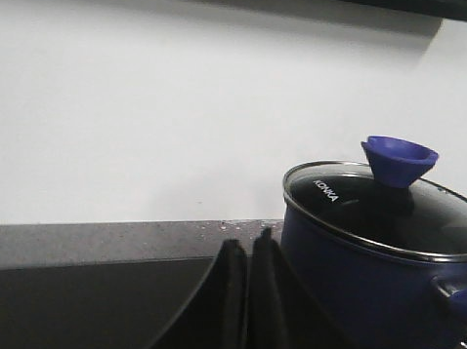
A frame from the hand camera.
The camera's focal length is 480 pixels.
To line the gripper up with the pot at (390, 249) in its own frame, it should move 9.0 cm to the right and 10.0 cm down.
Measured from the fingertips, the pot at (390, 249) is 21.0 cm away.
